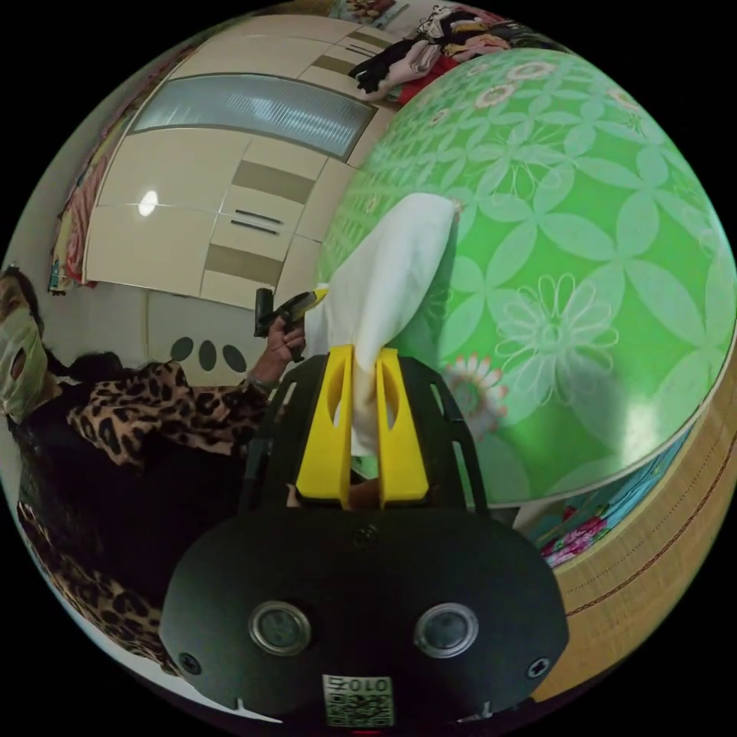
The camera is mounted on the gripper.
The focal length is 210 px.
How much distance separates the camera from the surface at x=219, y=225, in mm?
About 758mm
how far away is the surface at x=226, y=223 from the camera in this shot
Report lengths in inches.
About 30.5in
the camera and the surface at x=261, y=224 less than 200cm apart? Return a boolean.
True
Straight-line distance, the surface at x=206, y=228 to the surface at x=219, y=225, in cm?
About 6.8cm
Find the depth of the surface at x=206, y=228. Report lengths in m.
About 0.739m
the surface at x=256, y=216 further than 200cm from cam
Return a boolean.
False
